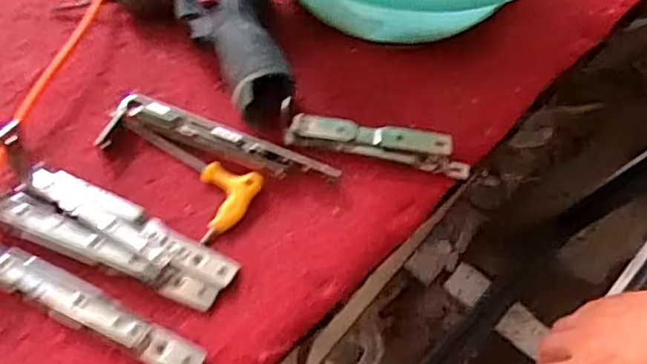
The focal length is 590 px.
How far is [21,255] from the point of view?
1.418 feet

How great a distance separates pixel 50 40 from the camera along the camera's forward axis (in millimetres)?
544

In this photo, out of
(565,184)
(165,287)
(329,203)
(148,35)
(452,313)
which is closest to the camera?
(165,287)

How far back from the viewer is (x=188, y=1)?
53.2 cm

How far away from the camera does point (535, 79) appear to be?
0.570m

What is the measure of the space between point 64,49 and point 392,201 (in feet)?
1.073

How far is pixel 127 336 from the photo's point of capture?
40.3cm

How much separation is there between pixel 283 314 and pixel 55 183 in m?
0.203

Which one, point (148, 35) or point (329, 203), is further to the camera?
point (148, 35)

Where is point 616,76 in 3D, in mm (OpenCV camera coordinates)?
(807, -291, 1634)

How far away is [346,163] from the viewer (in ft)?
1.600

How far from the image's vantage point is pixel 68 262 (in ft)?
1.417

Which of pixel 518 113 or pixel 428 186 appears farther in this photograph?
pixel 518 113

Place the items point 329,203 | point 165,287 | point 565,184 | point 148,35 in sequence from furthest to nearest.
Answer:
point 565,184 → point 148,35 → point 329,203 → point 165,287

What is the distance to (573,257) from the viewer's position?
1.408 m

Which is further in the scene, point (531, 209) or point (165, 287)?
point (531, 209)

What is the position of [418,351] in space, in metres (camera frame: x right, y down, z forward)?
(0.205, 0.368, 1.288)

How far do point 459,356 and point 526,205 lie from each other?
41.0 centimetres

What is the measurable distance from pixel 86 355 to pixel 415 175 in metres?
0.284

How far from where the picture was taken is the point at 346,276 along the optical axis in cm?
45.6

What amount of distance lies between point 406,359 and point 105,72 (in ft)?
3.157

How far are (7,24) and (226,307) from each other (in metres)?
0.349

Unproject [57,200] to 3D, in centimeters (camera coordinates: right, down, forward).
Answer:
(-20.1, 1.4, 44.8)
